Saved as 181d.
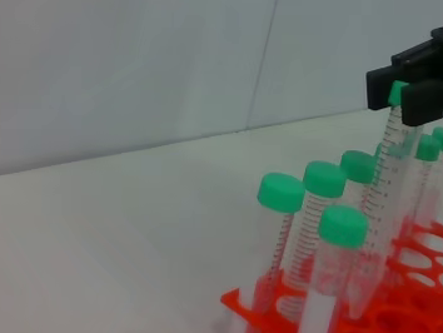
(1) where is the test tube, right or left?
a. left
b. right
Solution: b. right
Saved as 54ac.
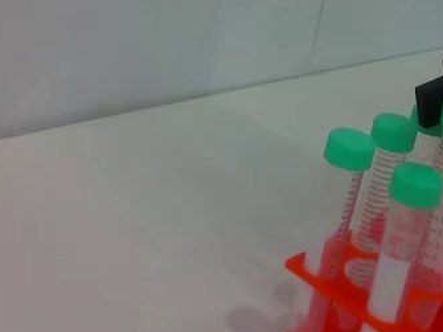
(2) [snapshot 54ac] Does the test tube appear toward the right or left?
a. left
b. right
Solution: b. right
